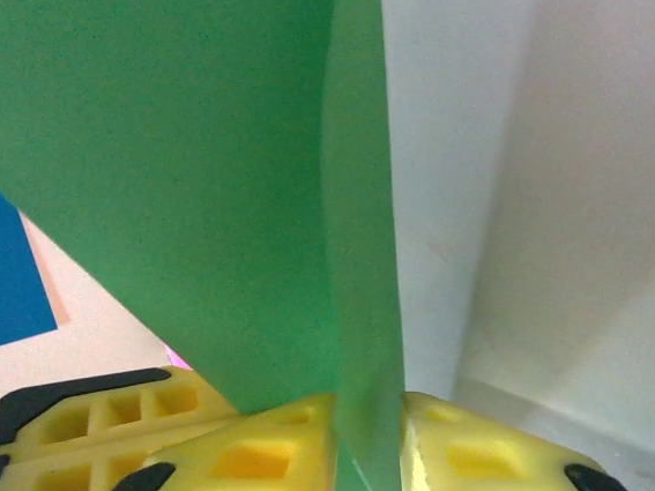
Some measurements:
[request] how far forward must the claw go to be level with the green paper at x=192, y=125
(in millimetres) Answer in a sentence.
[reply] Along the gripper's pointing direction, the green paper at x=192, y=125 lies ahead of the fingertips by 17 millimetres.
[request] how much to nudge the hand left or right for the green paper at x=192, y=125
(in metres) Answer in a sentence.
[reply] Lining my fingers up with the green paper at x=192, y=125 takes a sideways move of 0.033 metres to the left.
